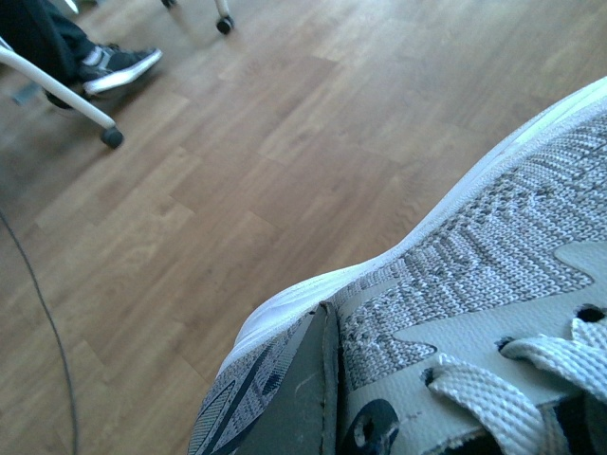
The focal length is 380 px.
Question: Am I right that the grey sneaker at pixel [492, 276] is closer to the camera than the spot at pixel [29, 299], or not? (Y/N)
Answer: Y

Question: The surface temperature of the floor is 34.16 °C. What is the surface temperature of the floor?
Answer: The surface temperature of the floor is 34.16 °C.

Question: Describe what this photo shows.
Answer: A grey knit shoe with pale laces fills the lower right, seen close up above a brown wood-look floor. In the upper left, a person's foot in a dark shoe with a white sole rests near white furniture legs on black wheels. A thin dark cable runs along the floor on the left.

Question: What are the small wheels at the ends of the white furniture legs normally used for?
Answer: They let the furniture roll easily across the floor.

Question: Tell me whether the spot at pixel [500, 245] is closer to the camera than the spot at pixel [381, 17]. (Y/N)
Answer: Y

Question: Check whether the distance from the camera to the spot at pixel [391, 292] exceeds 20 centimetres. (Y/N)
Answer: N

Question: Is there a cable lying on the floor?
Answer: Yes, a thin dark cable runs along the floor on the left side.

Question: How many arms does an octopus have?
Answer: Eight arms

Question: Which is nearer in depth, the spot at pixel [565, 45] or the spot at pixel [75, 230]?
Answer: the spot at pixel [565, 45]

